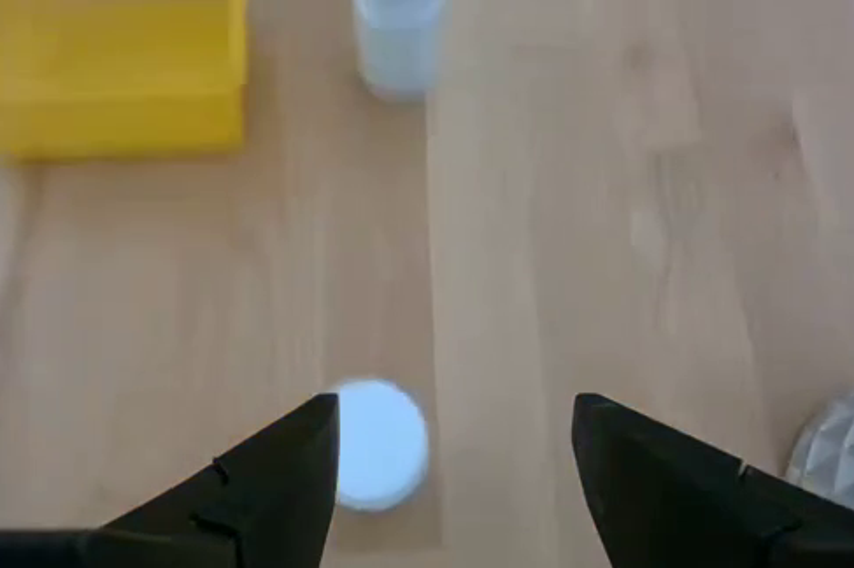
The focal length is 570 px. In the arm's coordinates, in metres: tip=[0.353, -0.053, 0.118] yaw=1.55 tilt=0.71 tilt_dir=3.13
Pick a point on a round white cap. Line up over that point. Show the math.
Round white cap: pixel (383, 428)
Going straight down, the gripper lands at: (427, 473)
Offset right in the picture ≈ -0.016 m
Offset up in the picture ≈ 0.007 m
Picture right, in the arm's axes = (cos(yaw), sin(yaw)) = (cos(1.55), sin(1.55)) = (0.021, 1.000)
Picture up, in the arm's axes = (-sin(yaw), cos(yaw)) = (-1.000, 0.021)
Move = offset right × picture right + offset up × picture up = -0.016 × (0.021, 1.000) + 0.007 × (-1.000, 0.021) = (-0.007, -0.016) m
New position = tip + move = (0.353, -0.053) + (-0.007, -0.016) = (0.346, -0.069) m
Distance to move = √((-0.007)² + (-0.016)²) = 0.017 m
Lined up before moving (within 0.02 m)? 0.017 < 0.02, so yes
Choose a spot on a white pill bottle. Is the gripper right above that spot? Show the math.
White pill bottle: pixel (402, 58)
Going straight down, the gripper lands at: (427, 473)
Offset right in the picture ≈ -0.011 m
Offset up in the picture ≈ 0.186 m
Picture right, in the arm's axes = (cos(yaw), sin(yaw)) = (cos(1.55), sin(1.55)) = (0.021, 1.000)
Picture up, in the arm's axes = (-sin(yaw), cos(yaw)) = (-1.000, 0.021)
Move = offset right × picture right + offset up × picture up = -0.011 × (0.021, 1.000) + 0.186 × (-1.000, 0.021) = (-0.186, -0.007) m
New position = tip + move = (0.353, -0.053) + (-0.186, -0.007) = (0.167, -0.060) m
Distance to move = √((-0.186)² + (-0.007)²) = 0.186 m
Lined up (within 0.02 m)? 0.186 ≥ 0.02, so no
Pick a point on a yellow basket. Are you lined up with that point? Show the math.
Yellow basket: pixel (7, 46)
Going straight down, the gripper lands at: (427, 473)
Offset right in the picture ≈ -0.217 m
Offset up in the picture ≈ 0.213 m
Picture right, in the arm's axes = (cos(yaw), sin(yaw)) = (cos(1.55), sin(1.55)) = (0.021, 1.000)
Picture up, in the arm's axes = (-sin(yaw), cos(yaw)) = (-1.000, 0.021)
Move = offset right × picture right + offset up × picture up = -0.217 × (0.021, 1.000) + 0.213 × (-1.000, 0.021) = (-0.218, -0.213) m
New position = tip + move = (0.353, -0.053) + (-0.218, -0.213) = (0.135, -0.266) m
Distance to move = √((-0.218)² + (-0.213)²) = 0.305 m
Lined up (within 0.02 m)? 0.305 ≥ 0.02, so no
